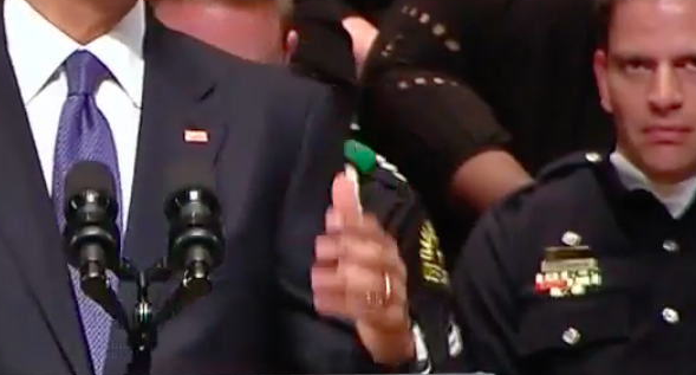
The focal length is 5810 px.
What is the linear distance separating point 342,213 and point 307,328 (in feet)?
2.62

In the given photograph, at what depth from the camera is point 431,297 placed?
30.0 ft

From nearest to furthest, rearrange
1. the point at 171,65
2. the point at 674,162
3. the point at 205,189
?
the point at 205,189, the point at 171,65, the point at 674,162

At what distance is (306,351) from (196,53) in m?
0.52

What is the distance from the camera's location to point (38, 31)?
7.24 metres

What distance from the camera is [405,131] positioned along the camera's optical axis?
10165mm

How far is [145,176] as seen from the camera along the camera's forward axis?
6.93 meters

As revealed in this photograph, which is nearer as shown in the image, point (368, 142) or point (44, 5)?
point (44, 5)

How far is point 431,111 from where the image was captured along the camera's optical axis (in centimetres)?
1011

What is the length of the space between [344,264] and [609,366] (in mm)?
3191

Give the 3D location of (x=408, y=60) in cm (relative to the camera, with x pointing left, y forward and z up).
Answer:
(-11, 1027, 22)

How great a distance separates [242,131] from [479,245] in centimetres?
250

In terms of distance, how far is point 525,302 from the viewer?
940 cm

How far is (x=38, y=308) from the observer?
6.81 m

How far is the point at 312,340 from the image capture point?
6.91 metres

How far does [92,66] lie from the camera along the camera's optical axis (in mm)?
7169

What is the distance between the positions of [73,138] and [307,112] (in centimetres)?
29

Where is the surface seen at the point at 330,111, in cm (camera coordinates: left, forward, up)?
(2, 724, 9)

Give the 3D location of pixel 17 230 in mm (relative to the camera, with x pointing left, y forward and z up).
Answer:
(393, 6901, -51)

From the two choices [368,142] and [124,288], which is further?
[368,142]

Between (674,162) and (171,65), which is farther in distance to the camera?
(674,162)

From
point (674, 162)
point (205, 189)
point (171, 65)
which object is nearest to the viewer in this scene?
point (205, 189)

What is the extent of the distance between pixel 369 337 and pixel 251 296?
591 mm
